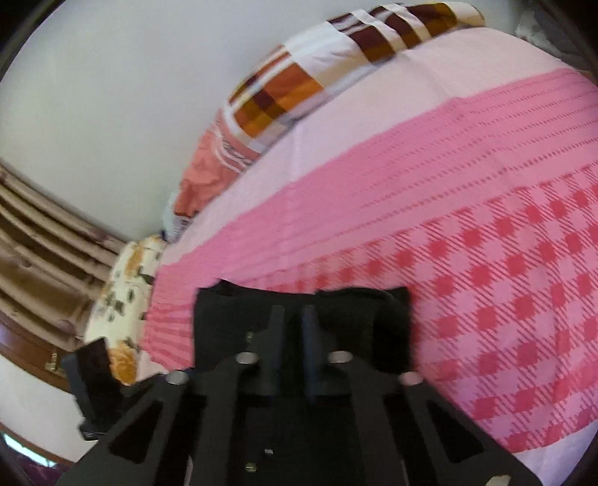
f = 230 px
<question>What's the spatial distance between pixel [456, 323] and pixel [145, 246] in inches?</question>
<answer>As the crow flies, pixel [456, 323] to pixel [145, 246] is 37.9 inches.</answer>
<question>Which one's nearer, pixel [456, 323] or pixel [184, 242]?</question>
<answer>Of pixel [456, 323] and pixel [184, 242], the lower depth value goes to pixel [456, 323].</answer>
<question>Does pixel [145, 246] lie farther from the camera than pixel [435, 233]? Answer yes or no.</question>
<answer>yes</answer>
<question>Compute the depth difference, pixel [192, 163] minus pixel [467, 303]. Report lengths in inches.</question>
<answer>The depth of pixel [192, 163] minus the depth of pixel [467, 303] comes out to 17.6 inches.</answer>
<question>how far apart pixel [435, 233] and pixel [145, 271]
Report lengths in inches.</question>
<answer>The direct distance between pixel [435, 233] and pixel [145, 271] works out to 34.6 inches.</answer>
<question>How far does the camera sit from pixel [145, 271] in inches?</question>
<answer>The distance between the lens and pixel [145, 271] is 28.1 inches.</answer>
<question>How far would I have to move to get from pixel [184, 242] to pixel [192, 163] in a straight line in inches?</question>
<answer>Between pixel [184, 242] and pixel [192, 163], the distance is 9.2 inches.</answer>
